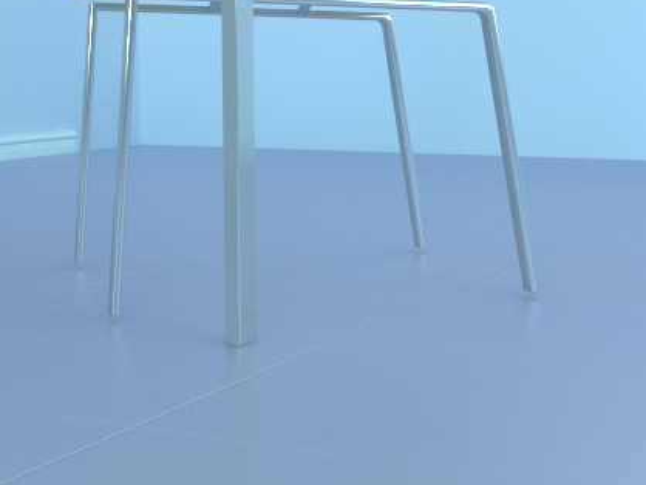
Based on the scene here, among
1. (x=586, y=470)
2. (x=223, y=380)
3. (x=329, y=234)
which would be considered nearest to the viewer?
(x=586, y=470)

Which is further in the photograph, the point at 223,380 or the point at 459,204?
the point at 459,204

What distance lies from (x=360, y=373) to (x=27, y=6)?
8.63 feet

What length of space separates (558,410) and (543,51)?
8.17 ft

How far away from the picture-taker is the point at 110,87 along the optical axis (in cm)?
390

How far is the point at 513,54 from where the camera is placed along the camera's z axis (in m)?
3.45

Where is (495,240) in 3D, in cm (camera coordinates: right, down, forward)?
(24, 0, 193)

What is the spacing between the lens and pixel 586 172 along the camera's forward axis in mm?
3004

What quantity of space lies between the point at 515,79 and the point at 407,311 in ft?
7.02

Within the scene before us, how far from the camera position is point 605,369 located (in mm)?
1150

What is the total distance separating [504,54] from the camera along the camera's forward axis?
3461 millimetres

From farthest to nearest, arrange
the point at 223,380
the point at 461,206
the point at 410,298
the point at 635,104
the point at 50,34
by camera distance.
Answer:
the point at 50,34, the point at 635,104, the point at 461,206, the point at 410,298, the point at 223,380

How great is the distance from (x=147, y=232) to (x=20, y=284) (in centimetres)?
47

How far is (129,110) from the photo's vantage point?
1.33 meters

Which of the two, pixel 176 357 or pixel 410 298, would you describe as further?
pixel 410 298

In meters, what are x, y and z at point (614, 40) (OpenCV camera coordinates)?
(0.70, -0.49, 3.32)

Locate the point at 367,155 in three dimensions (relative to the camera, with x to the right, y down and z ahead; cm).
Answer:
(11, -23, 355)

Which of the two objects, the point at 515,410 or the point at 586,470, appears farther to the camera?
the point at 515,410

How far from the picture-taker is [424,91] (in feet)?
11.8

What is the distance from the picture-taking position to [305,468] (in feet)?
2.88

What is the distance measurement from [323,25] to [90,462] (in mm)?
2910

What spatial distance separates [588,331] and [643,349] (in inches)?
3.4

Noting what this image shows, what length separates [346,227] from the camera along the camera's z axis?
2.08 meters
